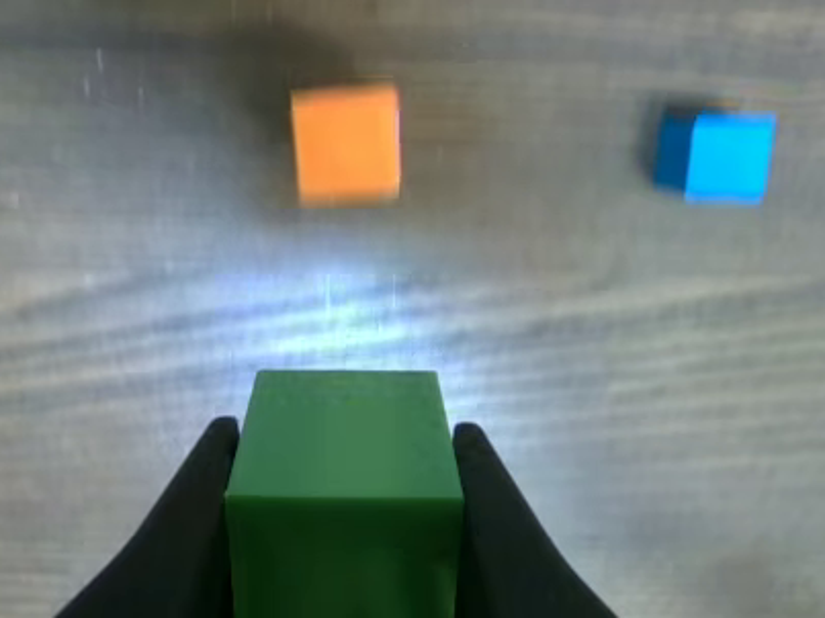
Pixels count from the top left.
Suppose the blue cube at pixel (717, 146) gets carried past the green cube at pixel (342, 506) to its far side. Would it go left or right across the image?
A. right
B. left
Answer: B. left
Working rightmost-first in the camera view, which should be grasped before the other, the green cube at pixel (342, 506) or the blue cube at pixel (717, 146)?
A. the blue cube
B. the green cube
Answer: A. the blue cube
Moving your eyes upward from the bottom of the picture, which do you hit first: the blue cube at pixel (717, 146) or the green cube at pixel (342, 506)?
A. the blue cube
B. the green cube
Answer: B. the green cube
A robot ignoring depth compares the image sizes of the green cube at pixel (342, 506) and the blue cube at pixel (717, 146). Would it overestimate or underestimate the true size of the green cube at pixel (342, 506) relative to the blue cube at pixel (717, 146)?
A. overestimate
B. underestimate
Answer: A. overestimate
